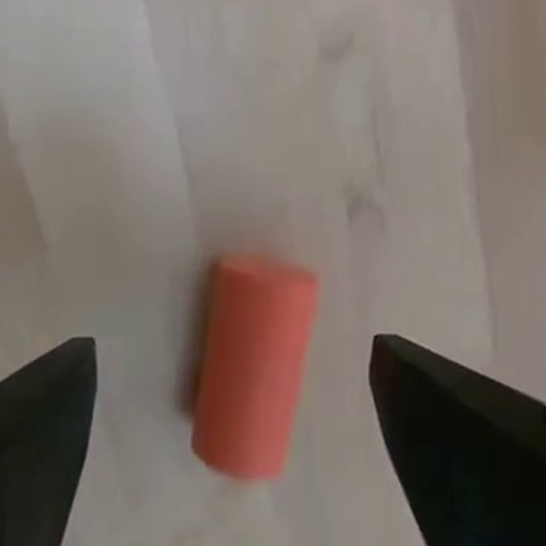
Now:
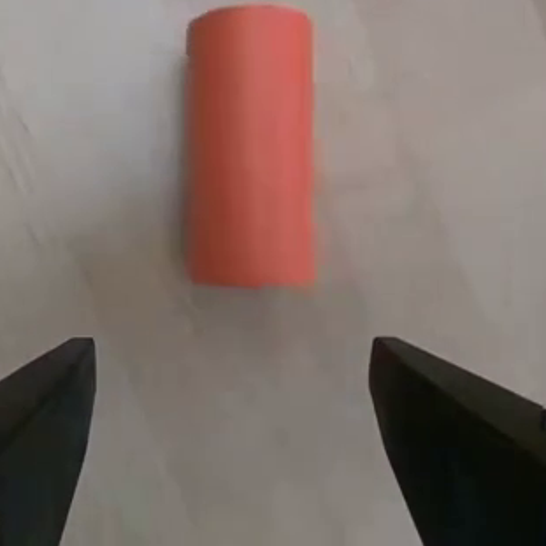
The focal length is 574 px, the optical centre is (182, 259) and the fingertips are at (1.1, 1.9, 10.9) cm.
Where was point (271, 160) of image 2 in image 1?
[271, 398]
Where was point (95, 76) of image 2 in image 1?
[130, 282]
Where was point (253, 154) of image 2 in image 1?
[258, 392]
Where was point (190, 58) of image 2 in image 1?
[211, 286]
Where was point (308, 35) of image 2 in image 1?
[312, 302]
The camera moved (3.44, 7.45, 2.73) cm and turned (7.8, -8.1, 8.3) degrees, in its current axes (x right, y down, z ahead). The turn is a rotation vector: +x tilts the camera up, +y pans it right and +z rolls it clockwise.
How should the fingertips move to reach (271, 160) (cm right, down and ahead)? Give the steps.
Same point in image 1: (271, 398)
Lens distortion: small
Corrected for the turn = (271, 398) rotated by (-7.8, 8.1, -8.3) degrees = (389, 469)
Disparity in y = 469 - 160 = 309 px
Pixels from centre = 469 - 259 = 210 px
Depth = (focal length · move down - pixels from centre · move ahead) / disparity = (574 · 7.45 - 210 · 2.73) / 309 = (4276.3 - 573.3) / 309 = 3703 / 309 = 12.0 cm
Right of the camera = (x - centre x) · depth / focal length = (271 - 182) · 12.0 / 574 = 1.9 cm
Down from the camera = (y - centre y) · depth / focal length = (160 - 259) · 12.0 / 574 = -2.1 cm
From the fingertips = (right, down, depth) - fingertips = (1.9, -2.1, 12.0) - (1.1, 1.9, 10.9) = (0.8, -4.0, 1.1) cm
Between the fingers? no
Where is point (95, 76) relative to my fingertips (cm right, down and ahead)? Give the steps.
Same point in image 1: (130, 282)
Lens distortion: small
Corrected for the turn = (130, 282) rotated by (-7.8, 8.1, -8.3) degrees = (221, 362)
Disparity in y = 362 - 76 = 286 px
Pixels from centre = 362 - 259 = 103 px
Depth = (focal length · move down - pixels from centre · move ahead) / disparity = (574 · 7.45 - 103 · 2.73) / 286 = (4276.3 - 281.19) / 286 = 3995.11 / 286 = 14.0 cm
Right of the camera = (x - centre x) · depth / focal length = (95 - 182) · 14.0 / 574 = -2.1 cm
Down from the camera = (y - centre y) · depth / focal length = (76 - 259) · 14.0 / 574 = -4.5 cm
From the fingertips = (right, down, depth) - fingertips = (-2.1, -4.5, 14.0) - (1.1, 1.9, 10.9) = (-3.2, -6.4, 3.1) cm
Between the fingers? no
